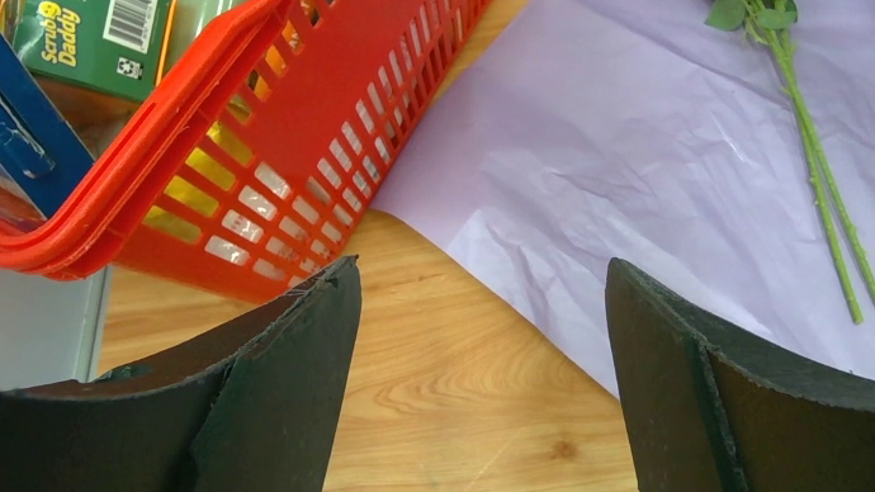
- If this photo were flipped left to right, which half would the part of the lilac paper located at (605, 147) appear in, right or left?
- Left.
- Relative to the lilac paper located at (605, 147), is the camera's pointing error a rightward one?
- No.
